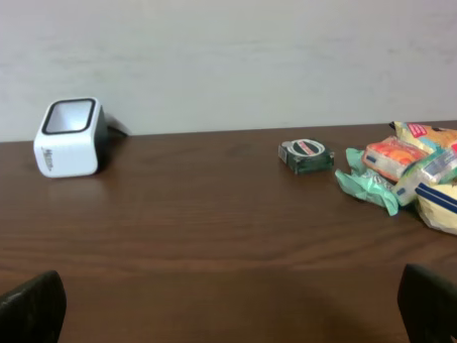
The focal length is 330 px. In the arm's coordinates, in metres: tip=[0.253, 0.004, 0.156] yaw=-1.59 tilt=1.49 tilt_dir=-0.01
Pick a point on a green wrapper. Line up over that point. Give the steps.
Green wrapper: pixel (364, 185)
Going straight down, the gripper lands: below the image
Error right in the image ~ 0.160 m
Error up in the image ~ 0.288 m
Image right, in the arm's axes = (cos(yaw), sin(yaw)) = (cos(-1.59), sin(-1.59)) = (-0.019, -1.000)
Image up, in the arm's axes = (-sin(yaw), cos(yaw)) = (1.000, -0.019)
Move = error right * image right + error up * image up = 0.160 * (-0.019, -1.000) + 0.288 * (1.000, -0.019) = (0.285, -0.165) m
Target = tip + move = (0.253, 0.004) + (0.285, -0.165) = (0.538, -0.161) m
Length of the move = sqrt(0.285**2 + (-0.165)**2) = 0.329 m
Lined up before the move (within 0.02 m)? 0.329 >= 0.02, so no
